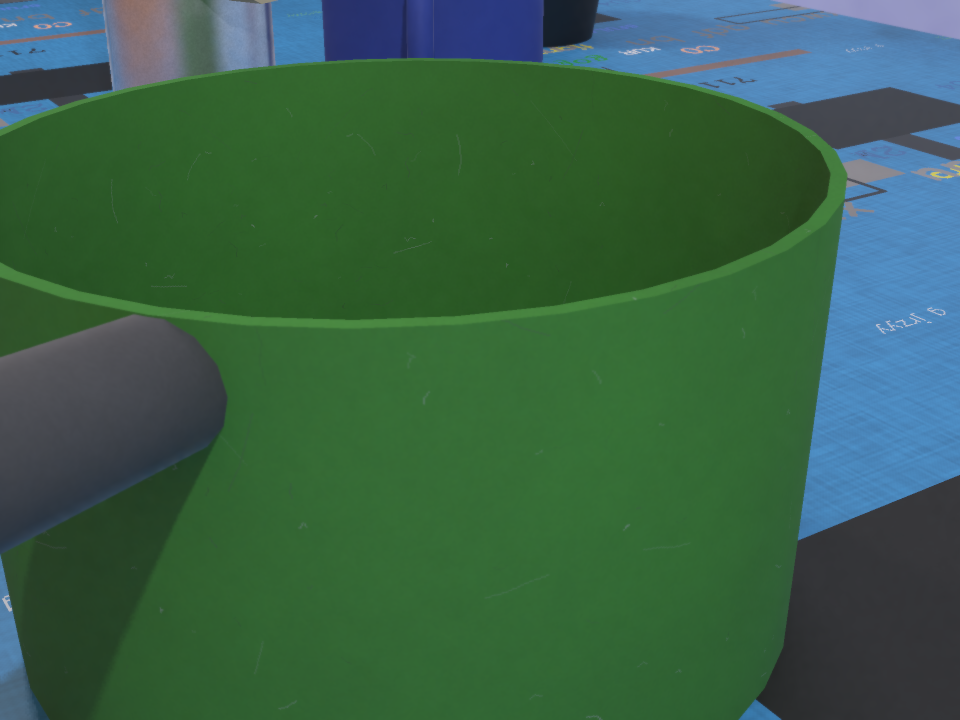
Q1. Is the point at (561, 616) nearer to the camera than the point at (256, 53), or the other way round?
A1. The point at (561, 616).

Q2. So which is further, the point at (802, 202) or the pot at pixel (408, 445)?
A2. The point at (802, 202).

Q3. What depth does the camera see the point at (137, 5) at (cm)? A rough figure will do.
A3. 41 centimetres.

Q4. How far does the camera sit from the point at (214, 319) (cm)? A rough figure will do.
A4. 19 centimetres.

Q5. Find which of the point at (835, 276) and the point at (170, 278) lies farther from the camera.
A5. The point at (835, 276).

Q6. how far is it the pot at pixel (408, 445) to the point at (256, 53)
I need it in cm. A rough figure will do.
A6. 26 centimetres.

Q7. Estimate the real-world distance between the point at (835, 276) and the point at (170, 278). I need it in cm. A rough figure will do.
A7. 24 centimetres.

